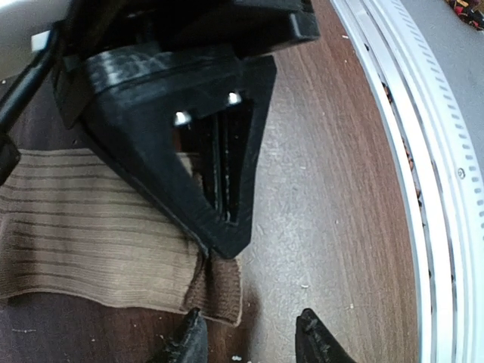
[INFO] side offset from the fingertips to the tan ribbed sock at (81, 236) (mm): left: 84
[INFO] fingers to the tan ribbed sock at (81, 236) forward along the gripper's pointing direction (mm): 23
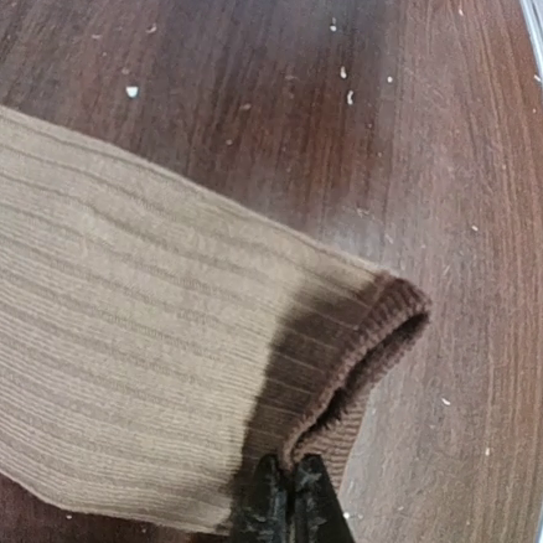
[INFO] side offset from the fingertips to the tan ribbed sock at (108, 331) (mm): left: 40
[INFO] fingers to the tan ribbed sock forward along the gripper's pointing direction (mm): 6
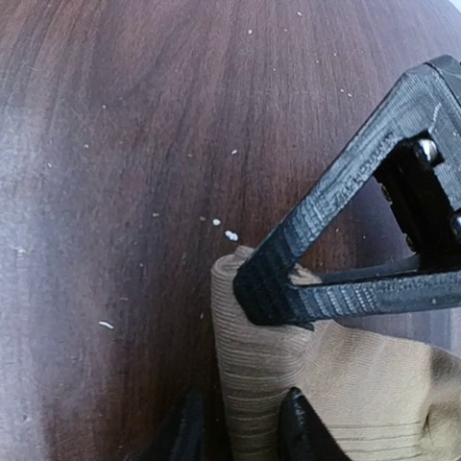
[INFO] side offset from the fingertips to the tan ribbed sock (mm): right: 70
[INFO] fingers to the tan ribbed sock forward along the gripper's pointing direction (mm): 20
